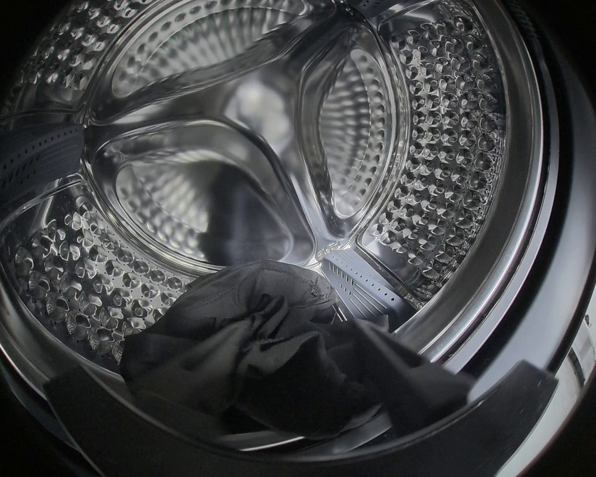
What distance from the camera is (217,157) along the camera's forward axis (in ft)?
0.55

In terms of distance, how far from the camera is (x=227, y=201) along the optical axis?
0.654 feet

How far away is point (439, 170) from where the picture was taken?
0.608 feet

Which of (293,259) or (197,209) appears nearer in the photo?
(197,209)

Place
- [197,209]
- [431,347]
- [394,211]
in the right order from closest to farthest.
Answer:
[431,347] < [197,209] < [394,211]

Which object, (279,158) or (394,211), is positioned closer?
(279,158)

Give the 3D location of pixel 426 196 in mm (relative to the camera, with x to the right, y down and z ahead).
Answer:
(201, -66, 207)

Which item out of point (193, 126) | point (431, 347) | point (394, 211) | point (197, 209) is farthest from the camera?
point (394, 211)

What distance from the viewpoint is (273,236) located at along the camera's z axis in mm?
254

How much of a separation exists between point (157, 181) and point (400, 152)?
0.39 meters

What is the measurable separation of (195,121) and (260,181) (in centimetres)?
10.6

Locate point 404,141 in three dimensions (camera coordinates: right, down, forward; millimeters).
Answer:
(192, -173, 230)

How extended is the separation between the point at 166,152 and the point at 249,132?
0.344 ft

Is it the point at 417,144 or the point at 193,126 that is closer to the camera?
the point at 193,126

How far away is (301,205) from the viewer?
23.0 centimetres

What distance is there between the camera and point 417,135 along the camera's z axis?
20.4 cm

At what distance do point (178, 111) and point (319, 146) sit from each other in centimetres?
17.6

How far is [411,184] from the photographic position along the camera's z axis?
0.764ft

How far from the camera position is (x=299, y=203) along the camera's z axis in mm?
227

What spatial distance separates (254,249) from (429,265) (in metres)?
0.26

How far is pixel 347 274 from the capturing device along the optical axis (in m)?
0.21

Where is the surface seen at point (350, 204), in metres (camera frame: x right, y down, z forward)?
(0.096, -0.062, 0.284)

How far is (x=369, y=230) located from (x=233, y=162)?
25.2 centimetres
